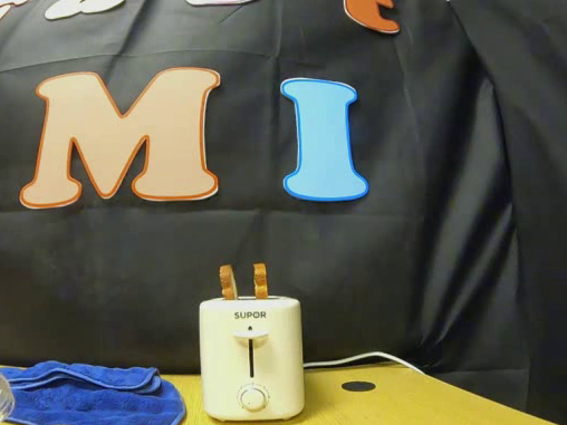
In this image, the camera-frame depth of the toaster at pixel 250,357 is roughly 39.1 cm.
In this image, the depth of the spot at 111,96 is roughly 62.8 cm.
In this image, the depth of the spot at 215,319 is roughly 40.8 cm.
